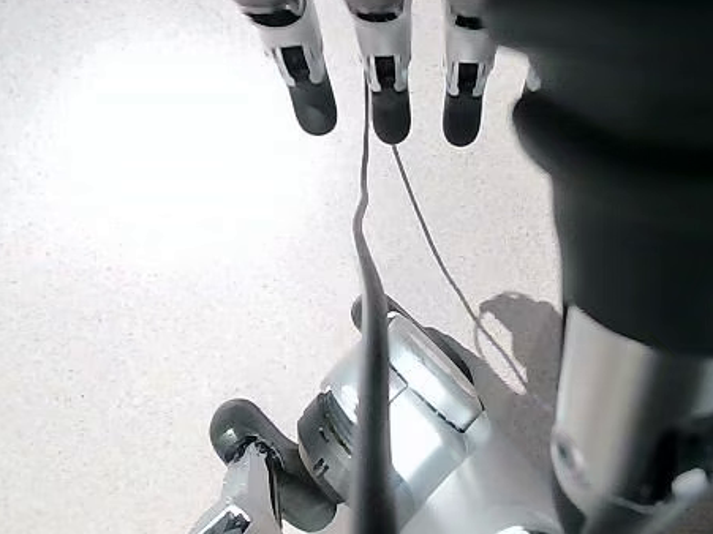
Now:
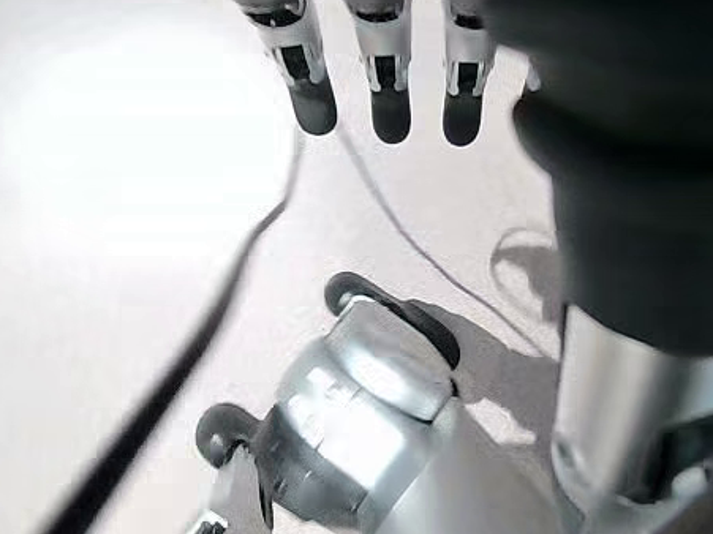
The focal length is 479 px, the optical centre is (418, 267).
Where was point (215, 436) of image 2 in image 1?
[229, 431]
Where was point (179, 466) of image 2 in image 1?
[189, 461]
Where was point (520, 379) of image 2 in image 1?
[525, 422]
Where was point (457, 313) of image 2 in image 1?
[470, 349]
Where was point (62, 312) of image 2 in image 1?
[101, 290]
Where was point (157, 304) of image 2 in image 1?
[191, 296]
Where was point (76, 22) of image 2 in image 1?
[167, 31]
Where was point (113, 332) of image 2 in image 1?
[144, 317]
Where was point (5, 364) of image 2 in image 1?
[36, 332]
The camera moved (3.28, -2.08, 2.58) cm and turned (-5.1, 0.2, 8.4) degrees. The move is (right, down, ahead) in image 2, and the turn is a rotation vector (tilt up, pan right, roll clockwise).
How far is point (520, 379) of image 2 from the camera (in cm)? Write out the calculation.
Same point in image 1: (525, 422)
Lens distortion: small
Without the rotation = (525, 422) rotated by (5.1, -0.2, -8.4) degrees = (539, 360)
Parallax in x = 539 - 520 = 19 px
Pixels from centre = 539 - 418 = 121 px
Depth = (focal length * move right - pixels from centre * move ahead) / parallax = (479 * 3.28 - 121 * 2.58) / 19 = (1571.12 - 312.18) / 19 = 1258.94 / 19 = 66.3 cm
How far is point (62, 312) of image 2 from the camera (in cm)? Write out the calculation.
Same point in image 1: (101, 290)
Lens distortion: small
Without the rotation = (101, 290) rotated by (5.1, -0.2, -8.4) degrees = (104, 294)
Parallax in x = 104 - 62 = 42 px
Pixels from centre = 104 - 418 = -314 px
Depth = (focal length * move right - pixels from centre * move ahead) / parallax = (479 * 3.28 - (-314) * 2.58) / 42 = (1571.12 - (-810.12)) / 42 = 2381.24 / 42 = 56.7 cm
